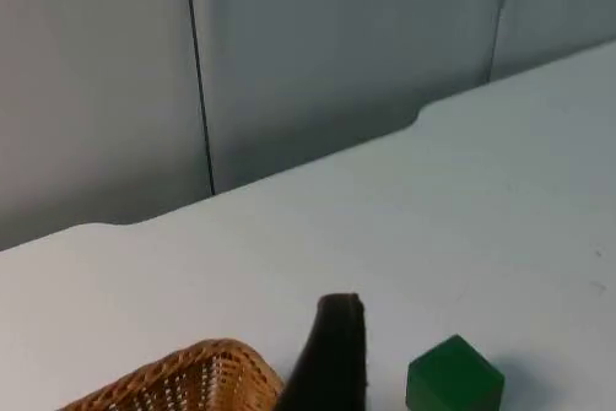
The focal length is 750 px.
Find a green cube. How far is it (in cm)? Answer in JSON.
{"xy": [454, 378], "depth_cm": 53.1}
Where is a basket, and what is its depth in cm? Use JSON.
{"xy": [196, 376], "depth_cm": 53.6}
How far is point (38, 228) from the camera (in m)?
0.788
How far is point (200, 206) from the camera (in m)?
0.775
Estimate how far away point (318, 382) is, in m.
0.084
